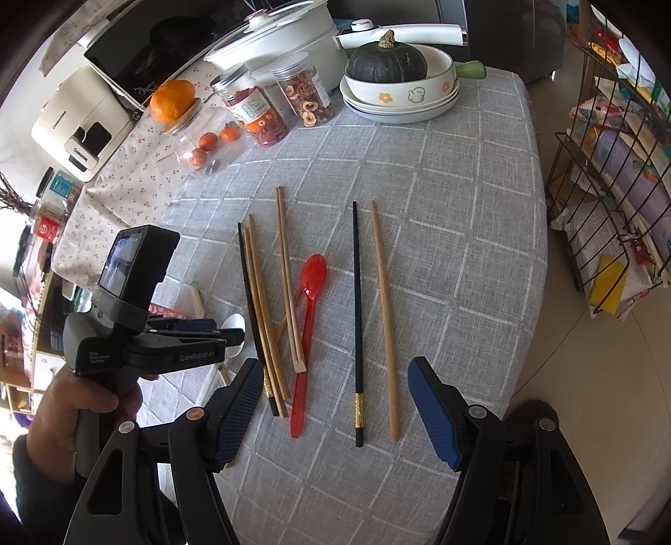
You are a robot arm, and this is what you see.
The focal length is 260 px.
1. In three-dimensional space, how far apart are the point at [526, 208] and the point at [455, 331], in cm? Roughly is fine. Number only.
16
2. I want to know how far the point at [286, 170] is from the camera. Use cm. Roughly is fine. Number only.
32
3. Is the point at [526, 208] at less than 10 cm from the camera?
no
